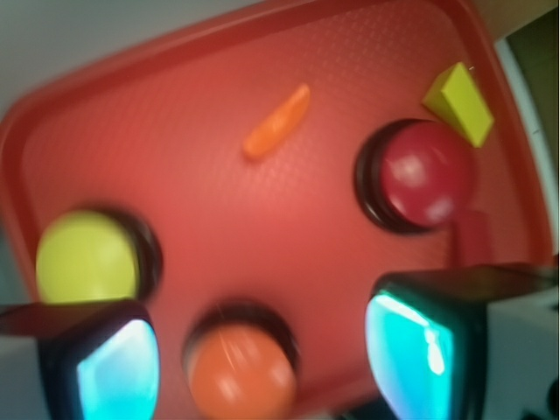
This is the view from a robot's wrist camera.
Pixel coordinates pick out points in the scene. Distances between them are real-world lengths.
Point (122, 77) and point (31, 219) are 13.2cm apart.
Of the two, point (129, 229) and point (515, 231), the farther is point (515, 231).
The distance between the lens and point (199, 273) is 22.2cm.
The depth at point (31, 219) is 21.4cm.
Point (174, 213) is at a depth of 22.0cm.
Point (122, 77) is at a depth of 21.4cm.
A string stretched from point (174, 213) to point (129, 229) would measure 3.5cm.
